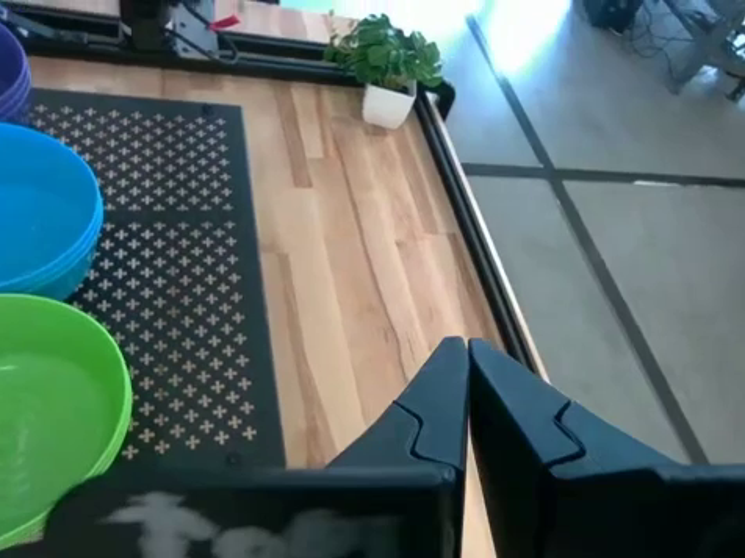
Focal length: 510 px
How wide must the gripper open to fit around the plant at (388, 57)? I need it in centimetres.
Close to 7.4 cm.
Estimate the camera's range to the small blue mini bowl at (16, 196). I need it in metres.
The camera is 0.324 m from the small blue mini bowl at (16, 196).
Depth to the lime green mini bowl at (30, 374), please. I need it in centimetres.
Its depth is about 26.7 cm.
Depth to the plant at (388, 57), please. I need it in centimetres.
The depth is 62.8 cm.
